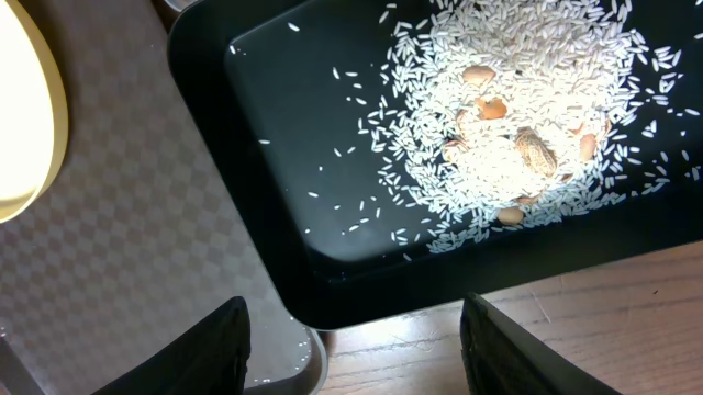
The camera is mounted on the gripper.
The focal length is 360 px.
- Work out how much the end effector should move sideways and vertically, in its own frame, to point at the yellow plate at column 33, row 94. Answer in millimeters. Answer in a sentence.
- The sideways and vertical offset from the gripper's axis to the yellow plate at column 33, row 94 is 215 mm to the left and 34 mm up.
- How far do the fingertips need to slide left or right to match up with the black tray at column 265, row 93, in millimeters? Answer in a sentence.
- Seen from the wrist camera, the black tray at column 265, row 93 is offset from the fingertips by 51 mm to the left.
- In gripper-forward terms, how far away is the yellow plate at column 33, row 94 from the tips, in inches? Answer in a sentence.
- Along the gripper's pointing direction, the yellow plate at column 33, row 94 lies ahead of the fingertips by 6.8 in.
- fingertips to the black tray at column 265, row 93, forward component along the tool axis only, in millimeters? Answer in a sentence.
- For the fingertips to be even with the black tray at column 265, row 93, the arm must advance 148 mm.
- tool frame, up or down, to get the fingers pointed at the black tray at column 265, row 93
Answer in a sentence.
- To aim directly at the black tray at column 265, row 93, the end effector must shift, in its own frame, up.
